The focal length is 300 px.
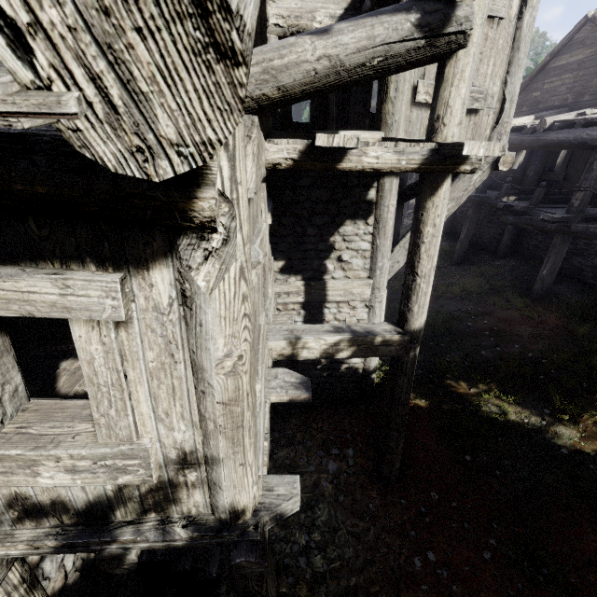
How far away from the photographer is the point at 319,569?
17.0 ft

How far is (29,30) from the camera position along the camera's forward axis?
65 cm

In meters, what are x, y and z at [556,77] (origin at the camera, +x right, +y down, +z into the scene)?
(10.39, -8.89, 12.02)

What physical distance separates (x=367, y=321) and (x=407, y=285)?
274cm

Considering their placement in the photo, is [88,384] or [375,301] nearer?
[88,384]

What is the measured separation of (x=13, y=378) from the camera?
2.15 meters

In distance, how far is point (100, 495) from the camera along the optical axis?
227 cm

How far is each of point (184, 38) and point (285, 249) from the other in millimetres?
5697

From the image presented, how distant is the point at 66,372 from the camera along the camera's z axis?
12.4 feet

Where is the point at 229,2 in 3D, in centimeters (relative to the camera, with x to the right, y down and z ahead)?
(-15, -62, 63)

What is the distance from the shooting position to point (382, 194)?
5.98 metres

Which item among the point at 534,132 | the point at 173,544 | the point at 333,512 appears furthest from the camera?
the point at 534,132

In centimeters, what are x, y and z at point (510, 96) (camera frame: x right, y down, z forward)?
(390, -371, 549)

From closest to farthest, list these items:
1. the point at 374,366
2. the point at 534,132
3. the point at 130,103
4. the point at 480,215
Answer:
the point at 130,103, the point at 374,366, the point at 534,132, the point at 480,215

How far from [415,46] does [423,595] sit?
7464mm

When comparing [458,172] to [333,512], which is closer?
[458,172]

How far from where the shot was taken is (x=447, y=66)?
3.40m

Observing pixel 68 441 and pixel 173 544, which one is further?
pixel 173 544

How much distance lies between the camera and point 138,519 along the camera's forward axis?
240 cm

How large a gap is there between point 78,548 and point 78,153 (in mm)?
2812

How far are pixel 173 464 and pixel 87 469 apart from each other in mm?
539

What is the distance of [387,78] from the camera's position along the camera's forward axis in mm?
5176

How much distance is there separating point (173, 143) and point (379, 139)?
5.70 metres
